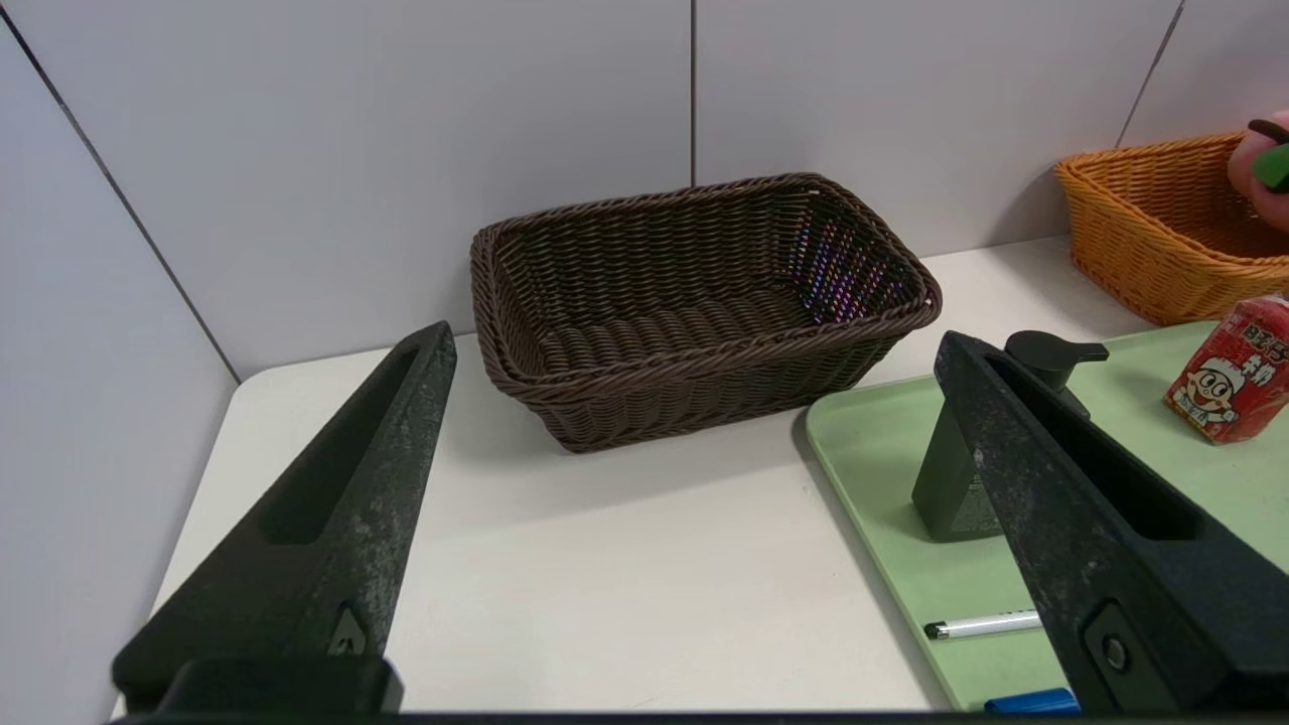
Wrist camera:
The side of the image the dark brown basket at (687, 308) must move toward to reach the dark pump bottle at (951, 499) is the right.
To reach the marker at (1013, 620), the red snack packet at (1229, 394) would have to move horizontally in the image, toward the left.
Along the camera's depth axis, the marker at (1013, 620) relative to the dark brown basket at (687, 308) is closer.
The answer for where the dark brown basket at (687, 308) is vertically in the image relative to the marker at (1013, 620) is up.
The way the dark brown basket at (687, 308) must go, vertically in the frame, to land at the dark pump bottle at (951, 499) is down.
